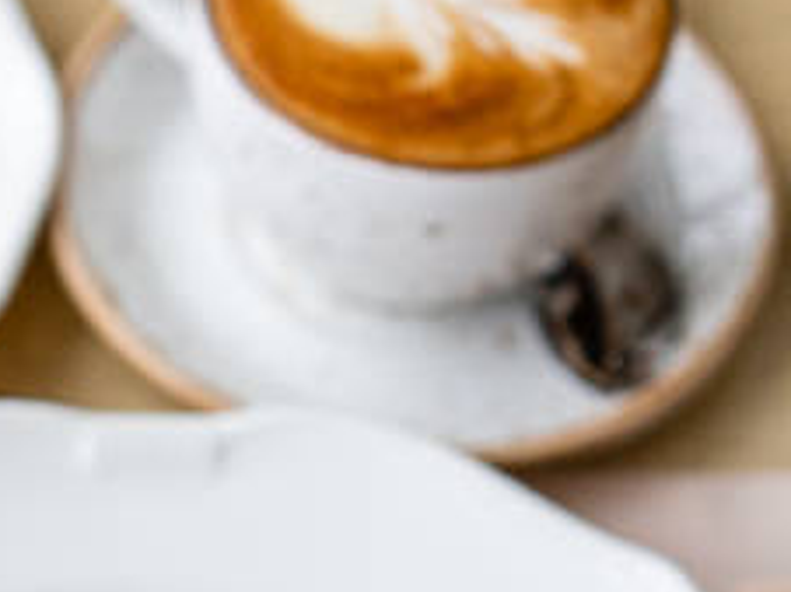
the cappuccino cup distance from lens ... 63.4 centimetres
Euclidean the coffee saucer @ (390, 359)–the cappuccino cup @ (397, 54) ... 6.5 centimetres
distance from camera to the coffee saucer ... 67.0 centimetres
range to the spot at (610, 352) ... 66.1 centimetres
the spot at (103, 292) range from camera ... 67.0 centimetres
the spot at (141, 183) camera depth ... 69.2 centimetres
